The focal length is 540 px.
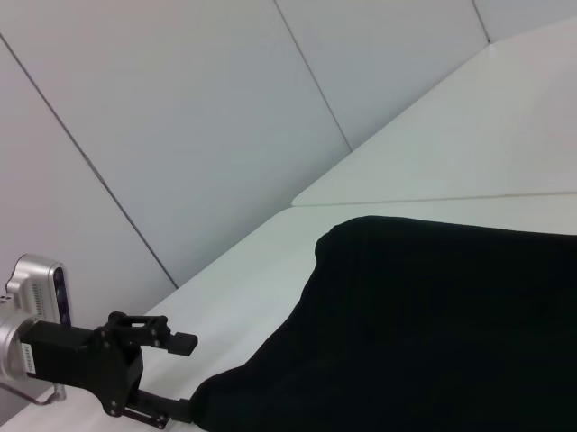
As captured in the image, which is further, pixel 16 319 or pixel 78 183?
pixel 78 183

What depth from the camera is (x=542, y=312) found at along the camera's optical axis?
35.7 cm

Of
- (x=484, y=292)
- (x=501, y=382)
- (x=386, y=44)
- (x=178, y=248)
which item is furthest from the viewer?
(x=386, y=44)

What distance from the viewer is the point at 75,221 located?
2.545 feet

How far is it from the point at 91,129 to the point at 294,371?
0.510 metres

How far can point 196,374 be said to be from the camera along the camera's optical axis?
53.5cm

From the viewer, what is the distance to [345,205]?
2.428 feet

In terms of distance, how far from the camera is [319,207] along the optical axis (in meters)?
0.791

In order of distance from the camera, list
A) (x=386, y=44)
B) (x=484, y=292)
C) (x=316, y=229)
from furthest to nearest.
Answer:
(x=386, y=44), (x=316, y=229), (x=484, y=292)

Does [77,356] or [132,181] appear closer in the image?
[77,356]

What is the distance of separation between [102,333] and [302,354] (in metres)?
0.162

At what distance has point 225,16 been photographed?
2.803 ft

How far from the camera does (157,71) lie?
81.3cm

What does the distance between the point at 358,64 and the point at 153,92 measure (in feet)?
1.223

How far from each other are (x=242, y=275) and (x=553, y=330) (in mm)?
433

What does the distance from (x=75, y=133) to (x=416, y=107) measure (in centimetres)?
58.9

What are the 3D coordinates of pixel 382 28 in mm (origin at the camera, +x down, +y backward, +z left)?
(-344, -995, -161)

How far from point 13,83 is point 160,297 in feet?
1.182

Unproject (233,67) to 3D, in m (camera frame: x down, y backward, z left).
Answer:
(-0.238, -0.868, 0.095)

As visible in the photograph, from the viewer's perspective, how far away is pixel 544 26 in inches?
39.94

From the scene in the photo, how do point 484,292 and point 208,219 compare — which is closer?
point 484,292

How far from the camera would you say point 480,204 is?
53.8 centimetres

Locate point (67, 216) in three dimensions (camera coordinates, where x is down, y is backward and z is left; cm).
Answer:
(-0.2, -77.0, 31.7)
